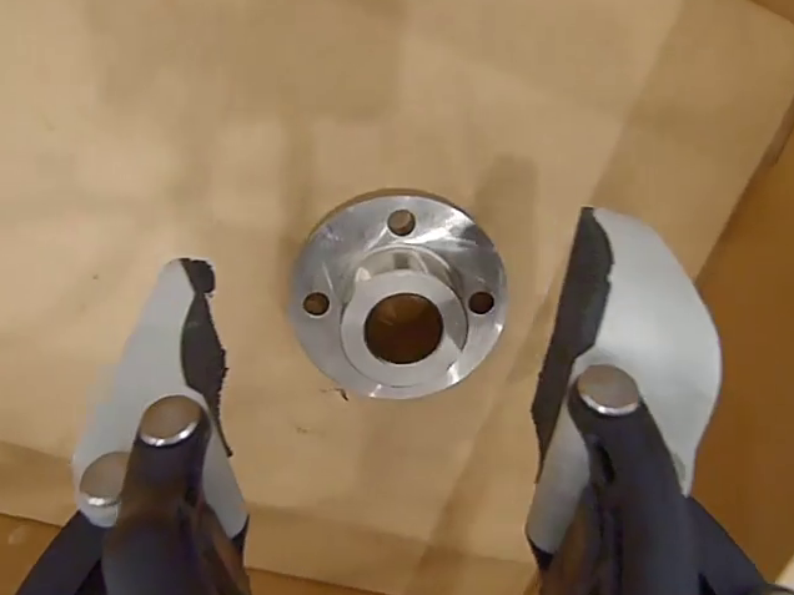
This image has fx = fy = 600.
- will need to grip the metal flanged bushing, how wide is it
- 0.053 metres
